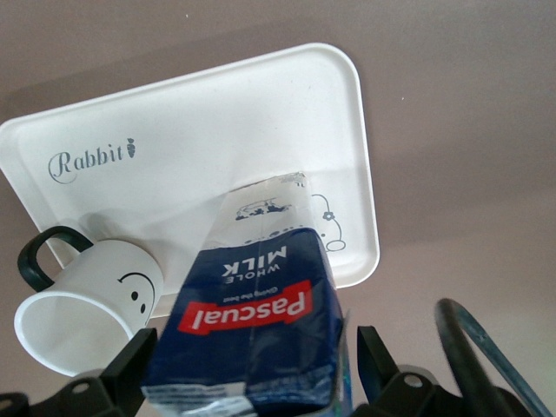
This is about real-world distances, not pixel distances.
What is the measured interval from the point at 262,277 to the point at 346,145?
15.2 centimetres

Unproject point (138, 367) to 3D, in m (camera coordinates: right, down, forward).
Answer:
(-0.055, 0.061, 0.130)

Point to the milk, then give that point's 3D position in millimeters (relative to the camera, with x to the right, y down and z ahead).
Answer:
[261, 313], at (-8, 43, 139)

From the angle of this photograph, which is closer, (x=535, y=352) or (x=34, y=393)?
(x=535, y=352)

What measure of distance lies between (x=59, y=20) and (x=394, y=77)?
25.0 cm

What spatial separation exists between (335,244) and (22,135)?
0.284 m

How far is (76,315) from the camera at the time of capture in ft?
0.969

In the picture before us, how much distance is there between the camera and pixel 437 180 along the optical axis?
0.288 meters

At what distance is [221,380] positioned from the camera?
113mm

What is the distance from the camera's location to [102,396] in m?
0.104

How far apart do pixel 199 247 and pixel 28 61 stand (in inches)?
7.87

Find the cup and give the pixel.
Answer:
(87, 304)

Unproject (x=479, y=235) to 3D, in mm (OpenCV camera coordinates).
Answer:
(186, 24, 310)

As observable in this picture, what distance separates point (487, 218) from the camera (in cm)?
30.2

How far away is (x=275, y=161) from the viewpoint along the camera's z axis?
280mm

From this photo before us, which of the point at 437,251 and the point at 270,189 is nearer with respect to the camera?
the point at 270,189

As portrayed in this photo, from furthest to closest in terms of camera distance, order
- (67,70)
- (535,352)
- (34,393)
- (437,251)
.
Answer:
(34,393) > (535,352) > (437,251) > (67,70)

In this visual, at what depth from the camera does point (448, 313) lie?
0.118m

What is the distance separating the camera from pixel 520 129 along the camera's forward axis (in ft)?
0.875
